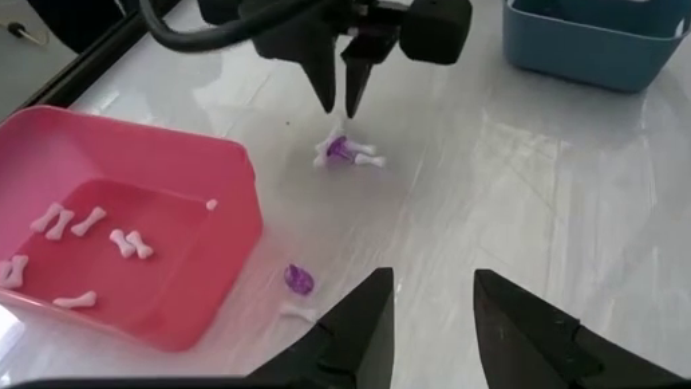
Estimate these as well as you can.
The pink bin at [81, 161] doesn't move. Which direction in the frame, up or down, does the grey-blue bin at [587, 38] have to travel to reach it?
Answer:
down
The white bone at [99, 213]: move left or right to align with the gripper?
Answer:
right
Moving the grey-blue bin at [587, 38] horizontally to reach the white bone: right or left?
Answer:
left
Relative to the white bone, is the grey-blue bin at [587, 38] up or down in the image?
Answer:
up
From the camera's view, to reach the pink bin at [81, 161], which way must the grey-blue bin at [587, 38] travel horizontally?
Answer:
left
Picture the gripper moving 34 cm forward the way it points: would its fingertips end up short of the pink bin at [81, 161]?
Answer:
no
